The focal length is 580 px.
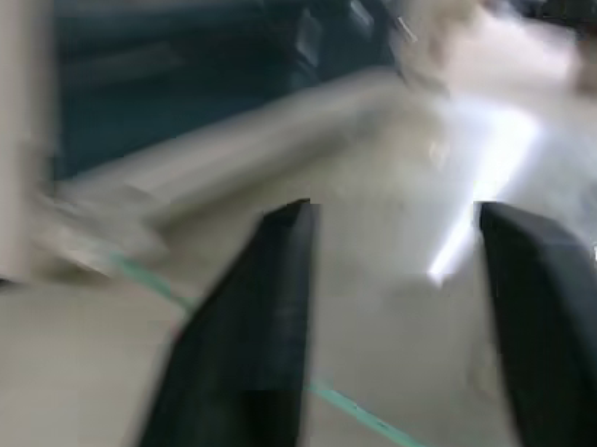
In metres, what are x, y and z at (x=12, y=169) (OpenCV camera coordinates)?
(-0.078, -0.015, 0.163)

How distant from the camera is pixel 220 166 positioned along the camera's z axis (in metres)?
0.221

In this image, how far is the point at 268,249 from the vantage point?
80 millimetres

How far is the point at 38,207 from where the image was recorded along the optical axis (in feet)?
0.566

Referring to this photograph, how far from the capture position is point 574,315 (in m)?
0.063

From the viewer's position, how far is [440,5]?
0.348 meters

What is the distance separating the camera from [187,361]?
6.8cm

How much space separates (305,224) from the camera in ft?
0.288

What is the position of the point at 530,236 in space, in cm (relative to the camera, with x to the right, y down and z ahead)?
(3.2, 0.2, 7.7)

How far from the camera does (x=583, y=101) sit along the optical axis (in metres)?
0.449

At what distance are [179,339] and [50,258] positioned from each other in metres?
0.131

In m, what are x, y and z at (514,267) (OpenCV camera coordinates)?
(0.031, 0.006, 0.079)

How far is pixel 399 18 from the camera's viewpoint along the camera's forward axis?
1.167 ft
